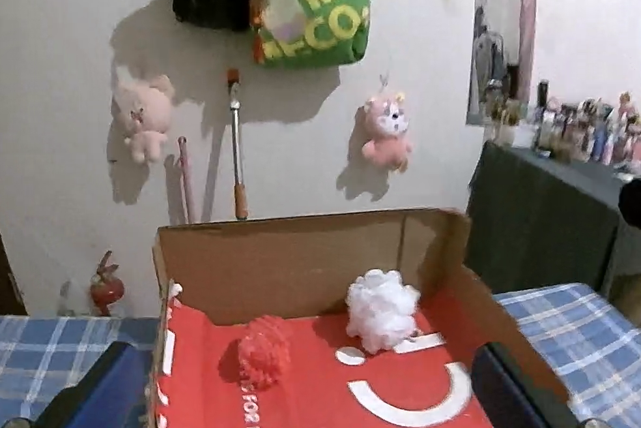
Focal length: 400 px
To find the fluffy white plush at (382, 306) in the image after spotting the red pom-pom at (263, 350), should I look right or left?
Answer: right
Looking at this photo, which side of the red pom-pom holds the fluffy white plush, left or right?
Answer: right
